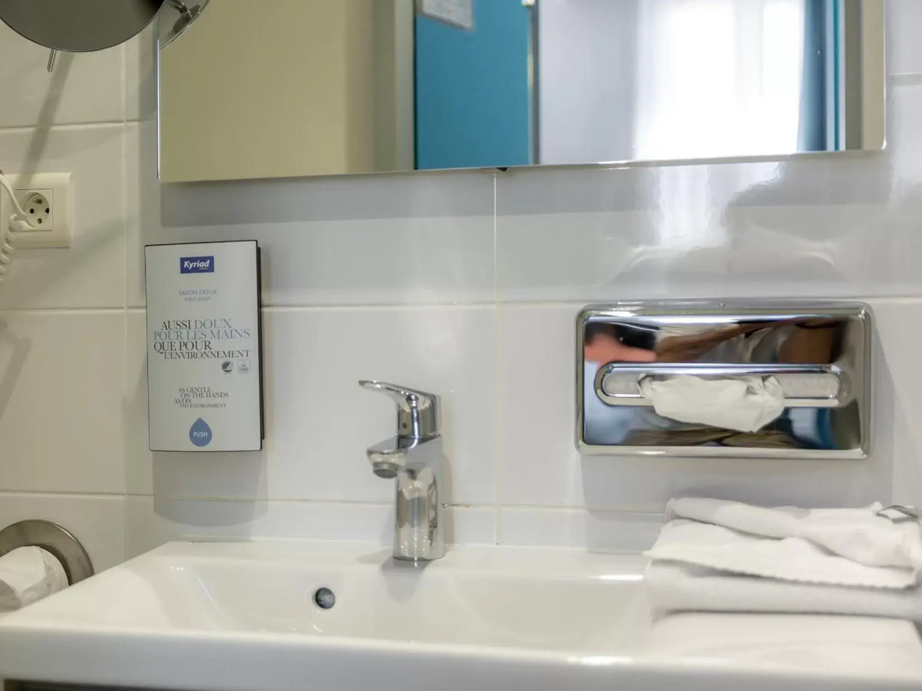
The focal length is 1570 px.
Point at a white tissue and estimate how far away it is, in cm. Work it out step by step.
Location: (717, 400)
Endpoints: (642, 394), (782, 404)
Apparent size = √((782 − 642)² + (404 − 394)²) = 140 px
Physical size ≈ 12.6 cm
Depth = focal length × physical size / apparent size = 1570 × 12.6 / 140 = 141.3 cm
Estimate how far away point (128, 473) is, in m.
1.57
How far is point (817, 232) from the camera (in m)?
1.42
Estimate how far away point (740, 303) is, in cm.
143.1
